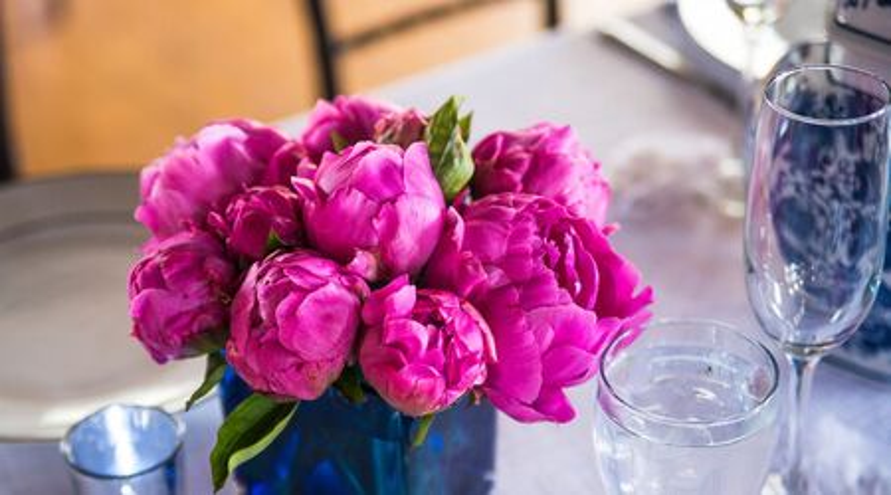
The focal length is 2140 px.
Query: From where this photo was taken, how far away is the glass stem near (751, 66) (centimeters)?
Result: Estimated at 133.2 centimeters.
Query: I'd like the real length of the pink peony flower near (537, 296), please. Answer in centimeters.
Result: That's around 10.2 centimeters.
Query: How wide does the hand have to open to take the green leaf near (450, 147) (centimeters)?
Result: 1.7 centimeters, roughly.
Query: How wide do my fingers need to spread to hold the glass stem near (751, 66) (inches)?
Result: 0.4 inches or so.
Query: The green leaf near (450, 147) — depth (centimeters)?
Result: It's 95.5 centimeters away.
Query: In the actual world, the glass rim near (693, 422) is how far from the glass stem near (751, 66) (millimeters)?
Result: About 442 millimeters apart.
